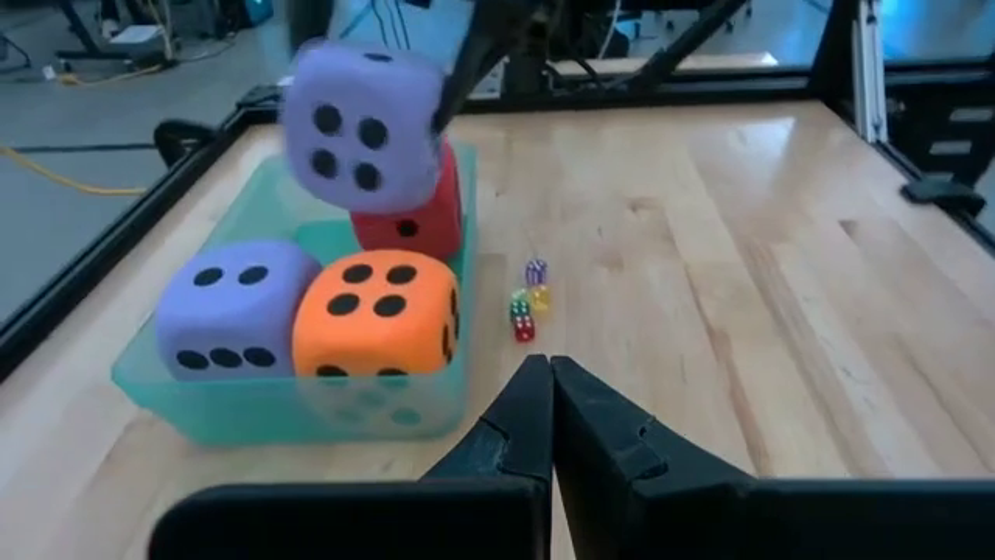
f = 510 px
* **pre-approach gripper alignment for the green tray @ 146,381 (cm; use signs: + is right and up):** [-19, -8]
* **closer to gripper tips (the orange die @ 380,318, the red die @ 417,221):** orange die
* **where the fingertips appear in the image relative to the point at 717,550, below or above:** above
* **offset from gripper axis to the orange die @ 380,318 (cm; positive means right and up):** [-7, -5]
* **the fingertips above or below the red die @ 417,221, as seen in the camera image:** below
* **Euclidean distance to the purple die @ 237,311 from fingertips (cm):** 21
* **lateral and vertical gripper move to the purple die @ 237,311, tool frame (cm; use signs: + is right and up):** [-15, -5]
